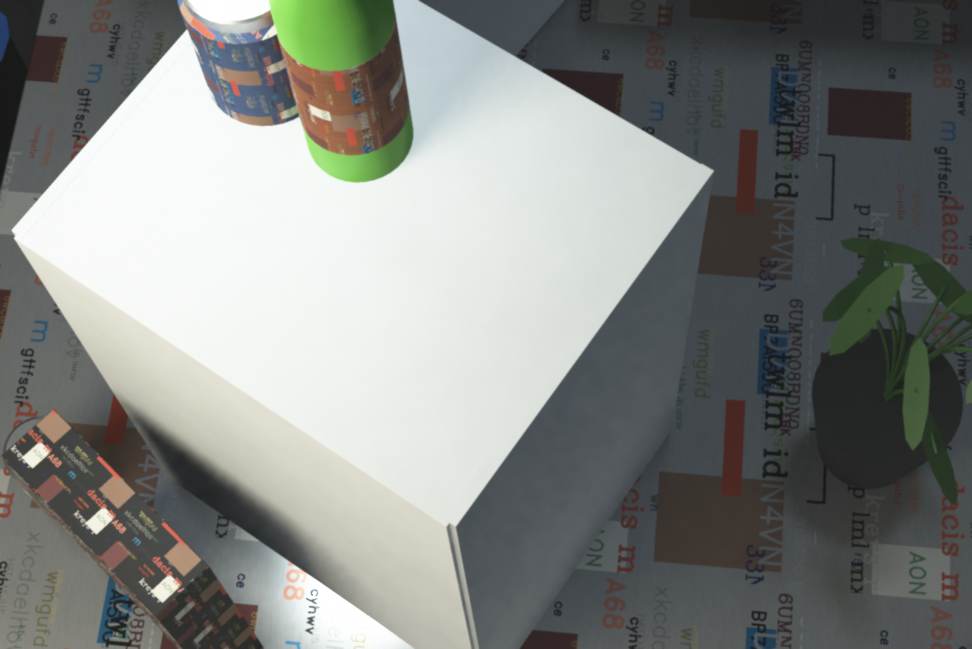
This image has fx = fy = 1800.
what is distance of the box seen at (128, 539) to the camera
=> around 4.7 ft
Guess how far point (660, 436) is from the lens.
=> around 5.6 ft
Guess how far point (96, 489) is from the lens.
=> around 4.7 ft
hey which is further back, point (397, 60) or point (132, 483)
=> point (132, 483)
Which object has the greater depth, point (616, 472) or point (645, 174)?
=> point (616, 472)
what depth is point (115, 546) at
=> around 4.7 ft
